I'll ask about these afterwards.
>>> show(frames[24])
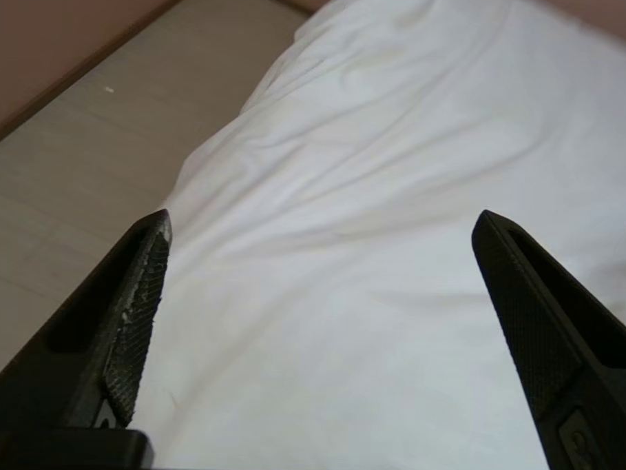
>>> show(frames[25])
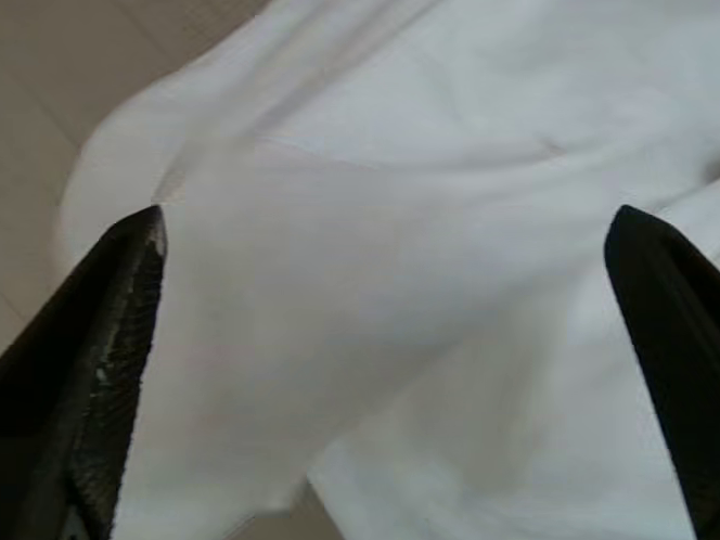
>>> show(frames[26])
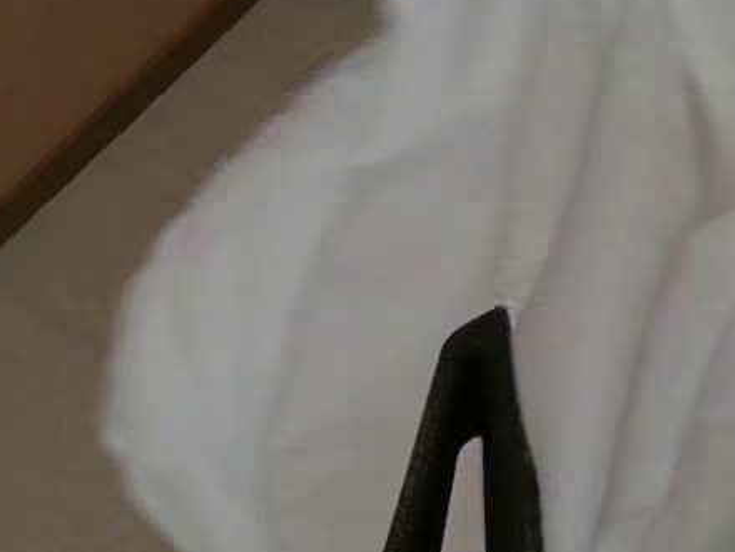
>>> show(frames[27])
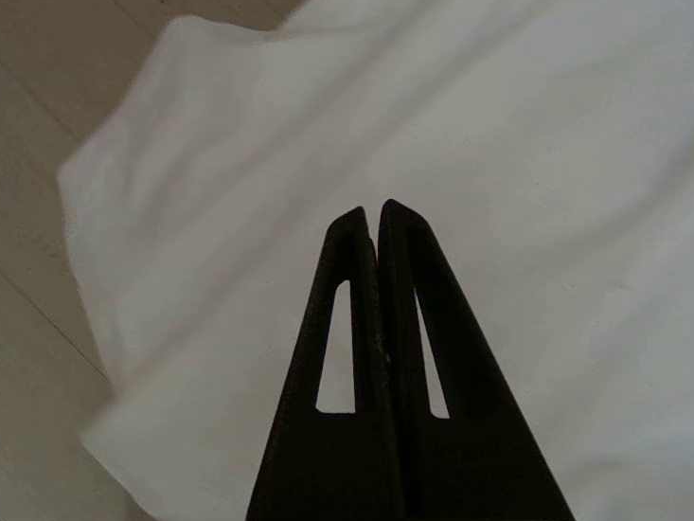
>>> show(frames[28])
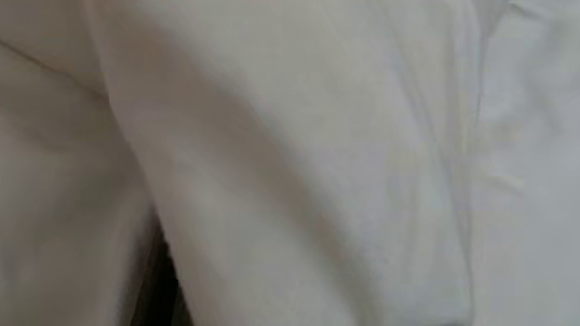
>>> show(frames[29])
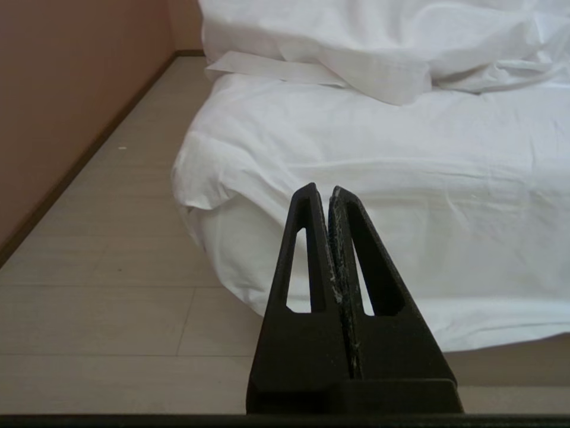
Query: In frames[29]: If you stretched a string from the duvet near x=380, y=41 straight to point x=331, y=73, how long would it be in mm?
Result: roughly 75 millimeters
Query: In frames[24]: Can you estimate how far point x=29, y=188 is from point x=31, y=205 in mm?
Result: They're about 54 millimeters apart.
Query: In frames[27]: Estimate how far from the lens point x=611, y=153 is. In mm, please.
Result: The camera is 296 millimeters from point x=611, y=153.
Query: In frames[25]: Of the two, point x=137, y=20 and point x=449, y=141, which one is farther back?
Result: Point x=137, y=20, it's more distant.
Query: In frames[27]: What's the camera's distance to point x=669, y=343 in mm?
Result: Point x=669, y=343 sits about 286 millimeters away.
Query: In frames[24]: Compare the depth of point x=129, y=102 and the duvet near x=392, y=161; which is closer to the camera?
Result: Closer: the duvet near x=392, y=161
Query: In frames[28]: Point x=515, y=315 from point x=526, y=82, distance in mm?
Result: Around 135 millimeters.
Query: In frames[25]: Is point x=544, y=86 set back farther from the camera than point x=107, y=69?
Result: Nope
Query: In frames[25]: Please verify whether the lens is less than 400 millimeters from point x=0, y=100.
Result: Nope
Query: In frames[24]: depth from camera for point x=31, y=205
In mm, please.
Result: Close to 1040 millimeters.
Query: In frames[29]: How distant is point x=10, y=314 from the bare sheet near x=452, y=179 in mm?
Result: The distance is about 1062 millimeters.
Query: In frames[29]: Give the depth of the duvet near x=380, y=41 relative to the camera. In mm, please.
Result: 473 millimeters or so.
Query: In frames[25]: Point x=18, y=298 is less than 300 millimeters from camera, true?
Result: Nope
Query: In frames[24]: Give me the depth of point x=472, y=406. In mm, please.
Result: Close to 370 millimeters.
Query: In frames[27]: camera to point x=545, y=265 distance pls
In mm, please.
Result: Depth: 279 millimeters.
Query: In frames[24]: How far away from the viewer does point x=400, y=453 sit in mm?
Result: About 336 millimeters from the camera.
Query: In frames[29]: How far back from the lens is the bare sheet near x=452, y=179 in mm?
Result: 424 millimeters, roughly.
